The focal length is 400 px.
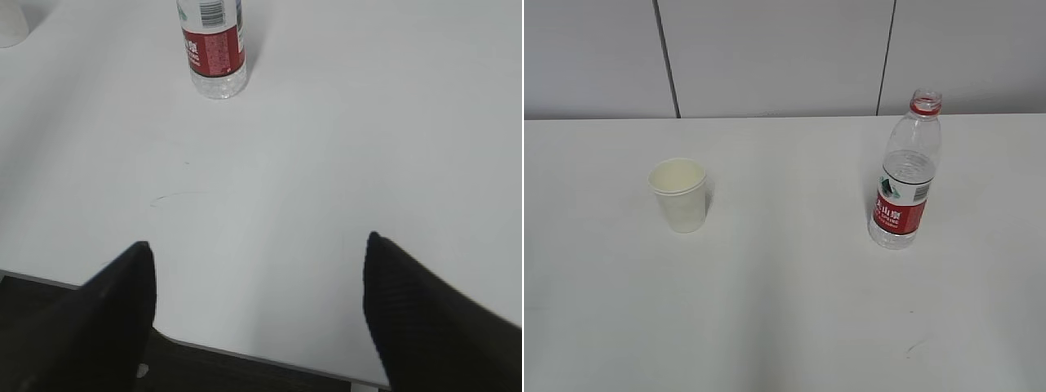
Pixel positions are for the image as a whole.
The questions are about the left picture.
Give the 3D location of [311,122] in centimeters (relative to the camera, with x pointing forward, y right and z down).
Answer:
(43.7, 5.4, -6.4)

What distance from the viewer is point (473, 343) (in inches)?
2.82

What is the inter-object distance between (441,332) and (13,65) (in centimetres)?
56.2

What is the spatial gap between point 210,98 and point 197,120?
3.4 cm

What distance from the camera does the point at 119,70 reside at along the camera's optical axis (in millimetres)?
487

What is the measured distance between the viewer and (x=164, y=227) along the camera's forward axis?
0.37 meters

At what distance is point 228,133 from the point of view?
16.92 inches

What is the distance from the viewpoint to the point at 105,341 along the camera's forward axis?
0.279 feet

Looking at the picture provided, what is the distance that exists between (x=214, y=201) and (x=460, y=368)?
12.56 inches

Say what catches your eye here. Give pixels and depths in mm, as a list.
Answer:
- bottle [214, 49]: 395 mm

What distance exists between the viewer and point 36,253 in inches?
14.00

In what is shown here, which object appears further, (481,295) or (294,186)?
(294,186)

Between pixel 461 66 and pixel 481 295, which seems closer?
pixel 481 295

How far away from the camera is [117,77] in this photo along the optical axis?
0.48 meters

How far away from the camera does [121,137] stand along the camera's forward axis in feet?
1.41

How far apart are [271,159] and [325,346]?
18.4 centimetres

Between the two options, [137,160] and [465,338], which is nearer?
[465,338]

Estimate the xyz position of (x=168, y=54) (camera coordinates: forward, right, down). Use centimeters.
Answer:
(50.2, -11.8, -15.8)
